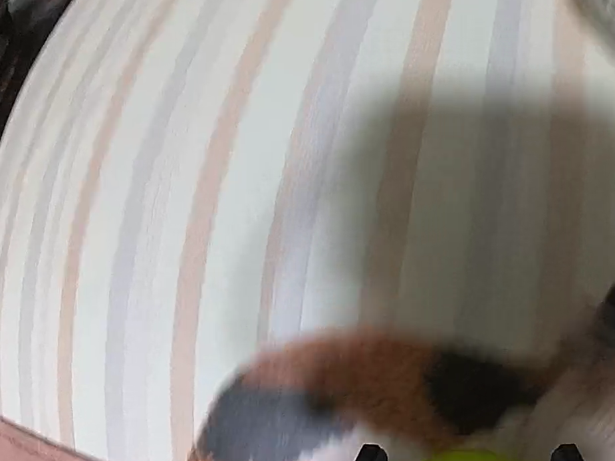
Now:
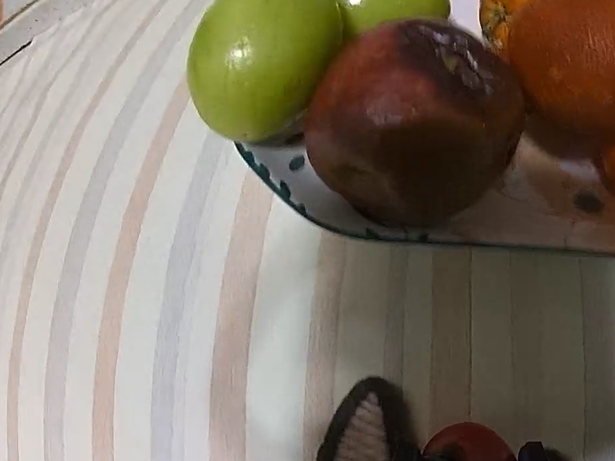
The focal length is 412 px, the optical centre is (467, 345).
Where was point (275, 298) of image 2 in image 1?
[600, 120]
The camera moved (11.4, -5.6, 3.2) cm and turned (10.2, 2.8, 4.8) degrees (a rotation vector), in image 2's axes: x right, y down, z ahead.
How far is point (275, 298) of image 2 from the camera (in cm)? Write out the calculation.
In image 1: (600, 120)
Lens distortion: too large to triangulate
Depth ≈ 14.0 cm
